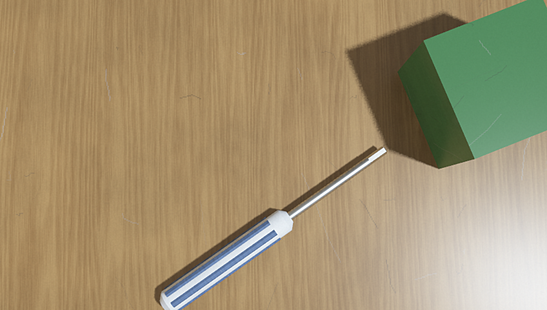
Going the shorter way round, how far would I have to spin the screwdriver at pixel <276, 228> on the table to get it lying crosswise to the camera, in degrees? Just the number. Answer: 35
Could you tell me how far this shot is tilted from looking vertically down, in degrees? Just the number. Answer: 6
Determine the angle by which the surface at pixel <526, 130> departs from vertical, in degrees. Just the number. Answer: 90
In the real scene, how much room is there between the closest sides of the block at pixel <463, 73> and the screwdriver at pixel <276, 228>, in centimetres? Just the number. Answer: 2.3
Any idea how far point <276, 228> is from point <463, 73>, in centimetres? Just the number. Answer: 11.4
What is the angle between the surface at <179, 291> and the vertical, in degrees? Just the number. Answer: 83
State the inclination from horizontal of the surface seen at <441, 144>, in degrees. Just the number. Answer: 90
